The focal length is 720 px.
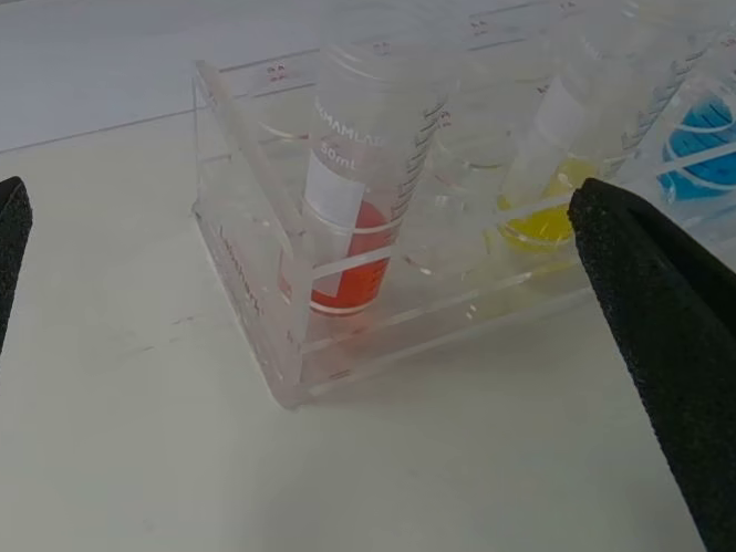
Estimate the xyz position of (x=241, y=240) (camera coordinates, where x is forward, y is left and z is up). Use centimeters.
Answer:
(26.4, 4.8, 1.3)

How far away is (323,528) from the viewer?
0.213 meters

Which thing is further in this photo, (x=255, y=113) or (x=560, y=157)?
(x=255, y=113)

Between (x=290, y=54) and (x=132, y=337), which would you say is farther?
(x=290, y=54)

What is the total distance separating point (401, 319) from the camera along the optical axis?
0.254 meters

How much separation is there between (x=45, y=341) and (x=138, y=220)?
2.40 inches

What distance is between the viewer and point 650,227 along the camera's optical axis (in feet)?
0.375

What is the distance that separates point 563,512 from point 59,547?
0.484ft

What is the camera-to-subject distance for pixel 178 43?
1.085 feet

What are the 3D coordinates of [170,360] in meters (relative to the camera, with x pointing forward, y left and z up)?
(0.235, 0.066, -0.028)

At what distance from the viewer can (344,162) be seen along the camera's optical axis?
16.5cm

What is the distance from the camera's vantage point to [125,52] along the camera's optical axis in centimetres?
32.1

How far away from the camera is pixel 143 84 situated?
1.018 feet

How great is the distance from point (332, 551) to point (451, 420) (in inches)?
2.26

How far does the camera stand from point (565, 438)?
0.244 metres

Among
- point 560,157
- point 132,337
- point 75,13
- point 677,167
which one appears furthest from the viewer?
point 75,13

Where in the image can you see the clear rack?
(304,350)

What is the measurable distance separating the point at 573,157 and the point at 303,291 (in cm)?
9.1
